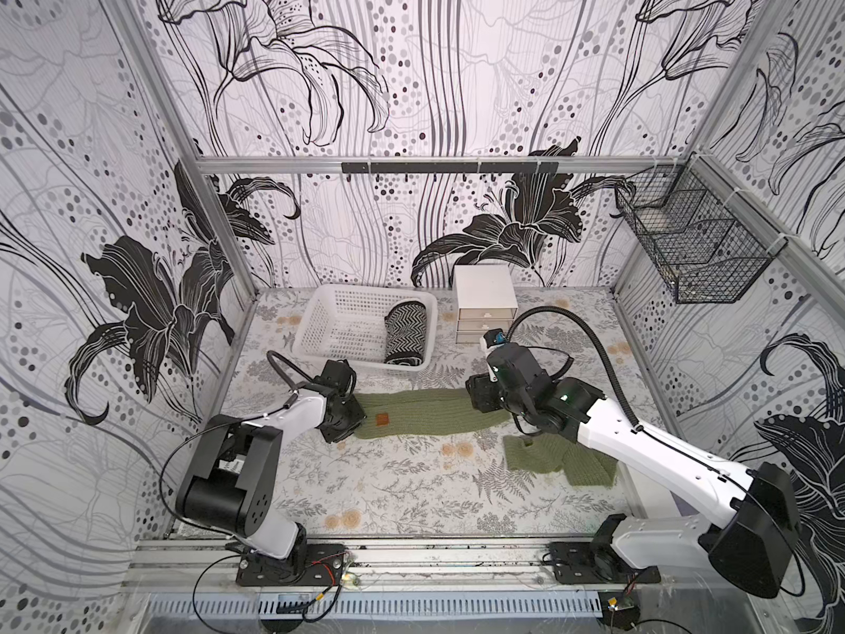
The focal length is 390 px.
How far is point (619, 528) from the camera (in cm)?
65.6
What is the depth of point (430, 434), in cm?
92.4
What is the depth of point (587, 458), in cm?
86.5
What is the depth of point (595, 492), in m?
0.84
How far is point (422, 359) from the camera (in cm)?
95.6
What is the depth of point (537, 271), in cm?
122.5
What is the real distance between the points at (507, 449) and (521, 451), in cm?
4.2
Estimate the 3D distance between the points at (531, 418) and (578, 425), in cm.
7.1
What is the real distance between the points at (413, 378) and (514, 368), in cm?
47.5
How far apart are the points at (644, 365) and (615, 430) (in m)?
0.71
